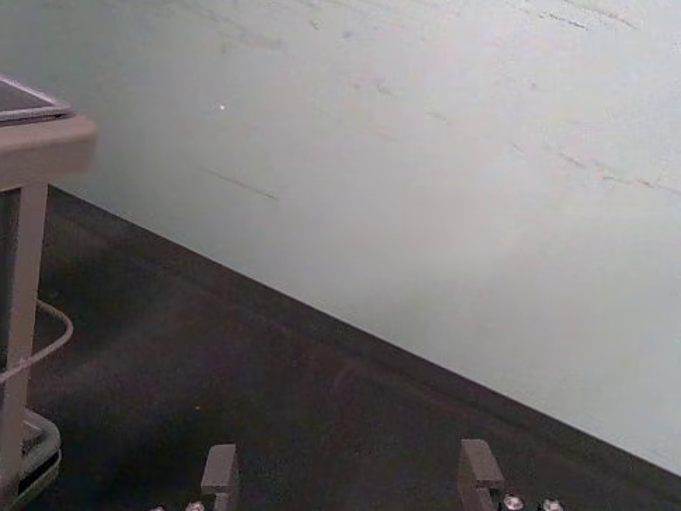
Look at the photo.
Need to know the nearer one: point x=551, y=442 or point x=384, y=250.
point x=551, y=442
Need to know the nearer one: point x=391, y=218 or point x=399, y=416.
point x=399, y=416
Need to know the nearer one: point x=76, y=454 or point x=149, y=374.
point x=76, y=454
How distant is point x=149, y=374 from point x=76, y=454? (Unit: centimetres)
roughly 6.7 cm
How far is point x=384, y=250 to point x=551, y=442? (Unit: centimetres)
roughly 37.5 cm
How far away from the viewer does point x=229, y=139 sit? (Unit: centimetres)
roughly 72.5 cm
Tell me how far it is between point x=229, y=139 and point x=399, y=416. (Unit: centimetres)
roughly 48.6 cm
